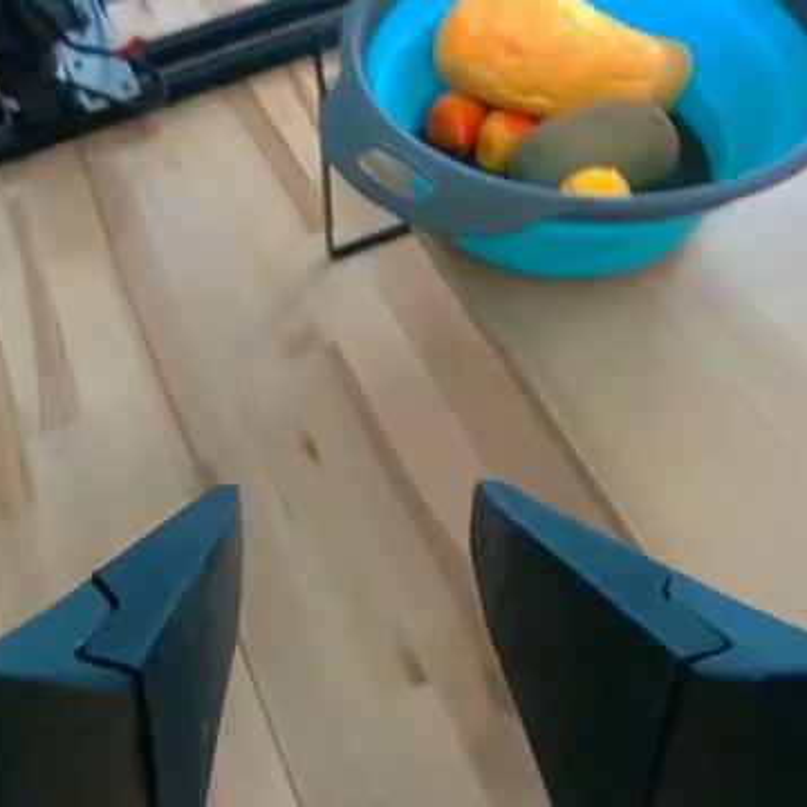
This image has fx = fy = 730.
Q: Relative to my gripper, is the orange-yellow fruit located at <554, 52> on the left or the right?
A: right
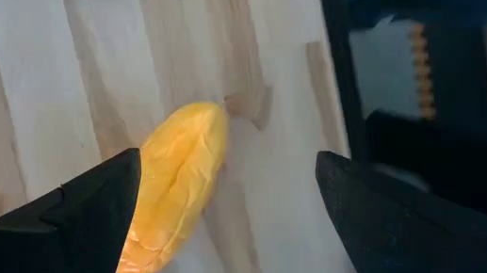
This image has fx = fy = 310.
Q: Relative to my gripper, is the elongated orange-yellow fruit located at <173, 184> on the left or the right?
A: left
